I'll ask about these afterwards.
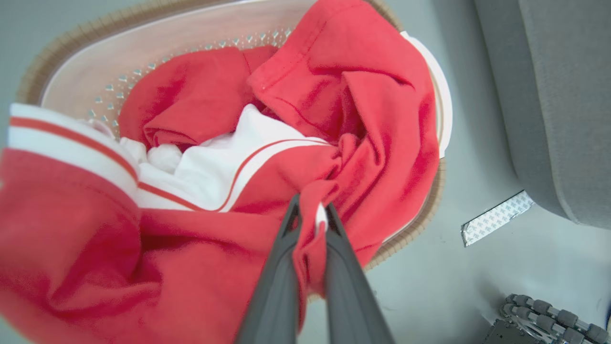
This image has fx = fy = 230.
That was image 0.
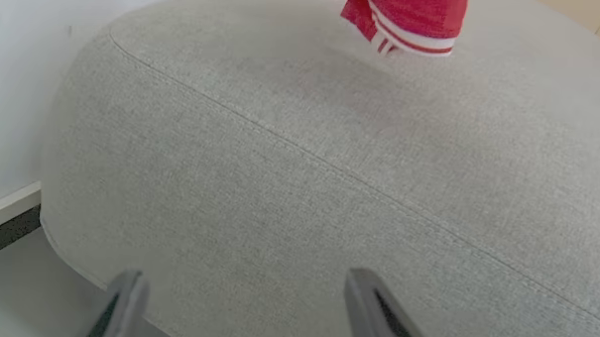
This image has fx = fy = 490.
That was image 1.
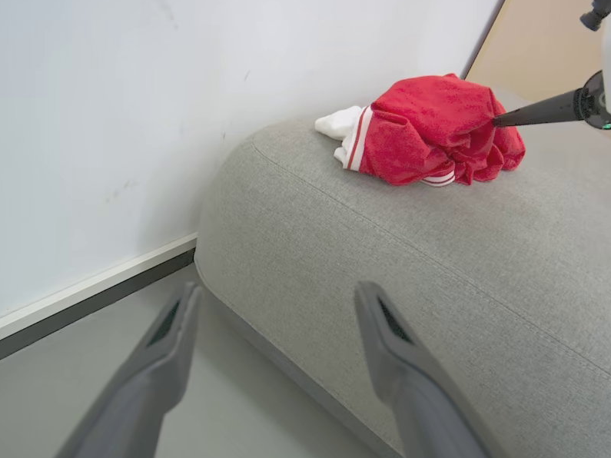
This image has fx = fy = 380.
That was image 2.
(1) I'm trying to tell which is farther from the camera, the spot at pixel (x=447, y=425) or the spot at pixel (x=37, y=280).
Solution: the spot at pixel (x=37, y=280)
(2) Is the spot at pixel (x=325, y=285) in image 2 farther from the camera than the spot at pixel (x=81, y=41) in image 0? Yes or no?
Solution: yes
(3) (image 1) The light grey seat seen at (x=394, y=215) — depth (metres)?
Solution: 0.33 m
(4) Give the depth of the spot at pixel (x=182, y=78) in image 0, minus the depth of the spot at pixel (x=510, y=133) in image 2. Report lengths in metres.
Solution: -0.25 m
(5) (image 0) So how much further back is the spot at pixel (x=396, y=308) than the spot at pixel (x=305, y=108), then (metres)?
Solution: 0.22 m
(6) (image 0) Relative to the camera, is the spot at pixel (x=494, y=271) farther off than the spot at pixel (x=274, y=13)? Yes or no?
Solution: yes
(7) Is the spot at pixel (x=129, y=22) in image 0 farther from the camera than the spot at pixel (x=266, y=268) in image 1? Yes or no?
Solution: no
